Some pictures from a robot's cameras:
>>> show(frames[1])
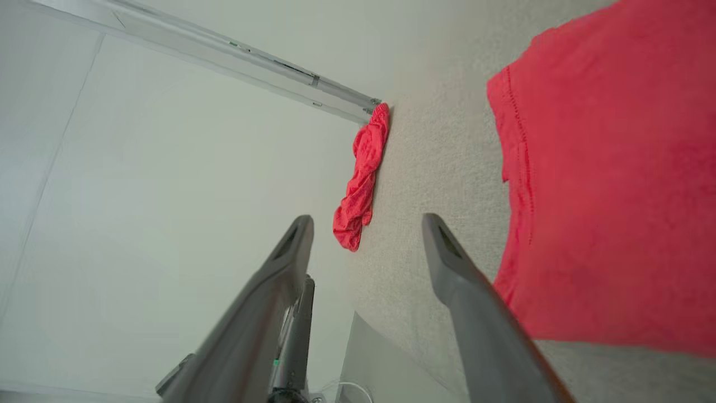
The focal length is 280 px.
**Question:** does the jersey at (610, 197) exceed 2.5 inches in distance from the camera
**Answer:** yes

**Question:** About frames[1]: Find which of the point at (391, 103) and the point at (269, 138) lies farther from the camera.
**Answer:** the point at (269, 138)

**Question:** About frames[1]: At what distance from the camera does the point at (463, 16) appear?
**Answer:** 14.0 inches

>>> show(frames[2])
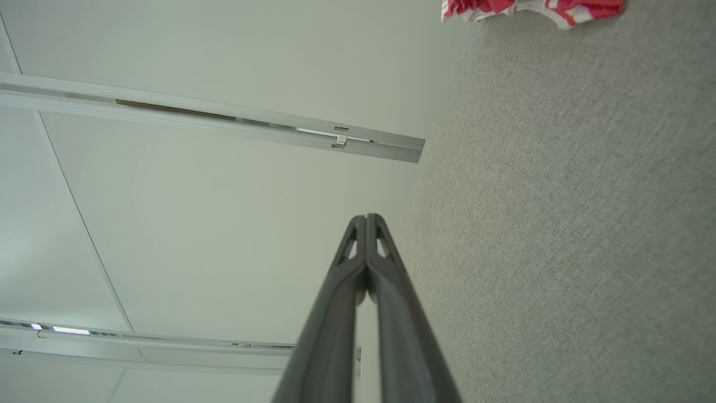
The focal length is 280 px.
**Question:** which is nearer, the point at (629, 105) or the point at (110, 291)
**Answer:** the point at (629, 105)

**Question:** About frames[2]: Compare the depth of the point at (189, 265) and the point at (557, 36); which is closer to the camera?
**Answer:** the point at (557, 36)

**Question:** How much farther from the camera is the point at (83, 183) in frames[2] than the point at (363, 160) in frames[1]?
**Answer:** 11.0 inches

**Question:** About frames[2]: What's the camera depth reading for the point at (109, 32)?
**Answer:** 23.0 inches

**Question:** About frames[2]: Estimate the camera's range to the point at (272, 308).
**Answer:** 44.2 inches

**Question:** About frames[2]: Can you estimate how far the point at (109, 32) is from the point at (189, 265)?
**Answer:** 28.6 inches

